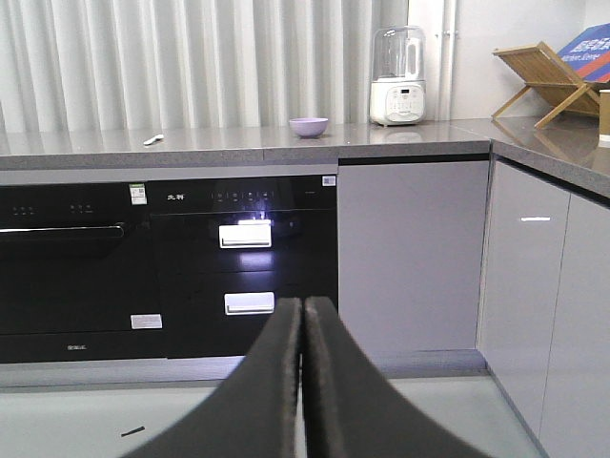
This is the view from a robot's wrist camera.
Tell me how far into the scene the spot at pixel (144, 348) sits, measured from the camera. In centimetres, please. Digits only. 162.8
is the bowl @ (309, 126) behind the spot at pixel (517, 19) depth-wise no
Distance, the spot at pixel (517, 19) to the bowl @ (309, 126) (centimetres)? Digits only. 102.3
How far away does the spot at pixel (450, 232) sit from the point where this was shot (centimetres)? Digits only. 150.9
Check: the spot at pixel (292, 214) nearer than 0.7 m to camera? no
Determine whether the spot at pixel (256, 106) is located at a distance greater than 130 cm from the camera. yes
